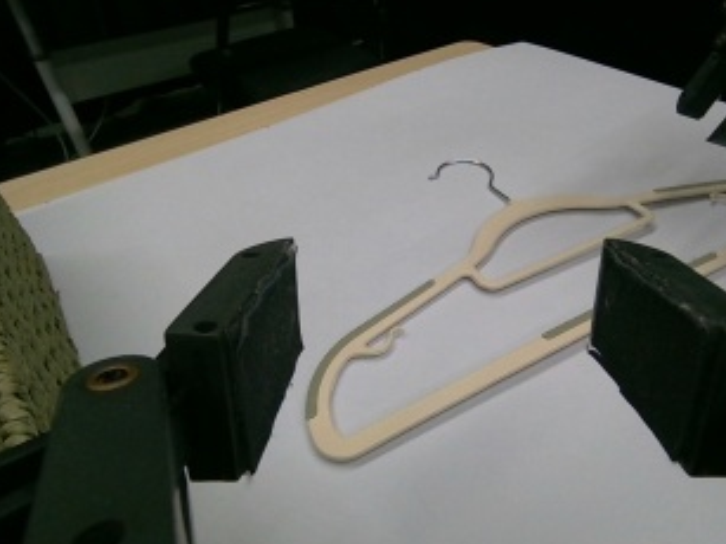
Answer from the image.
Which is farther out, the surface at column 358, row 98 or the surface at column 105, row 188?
the surface at column 358, row 98
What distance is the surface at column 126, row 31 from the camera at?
approximately 65.8 inches
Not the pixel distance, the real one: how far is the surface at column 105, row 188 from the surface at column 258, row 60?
approximately 36.8 inches
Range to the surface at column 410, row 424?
approximately 10.0 inches
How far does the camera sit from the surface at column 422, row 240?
approximately 14.5 inches
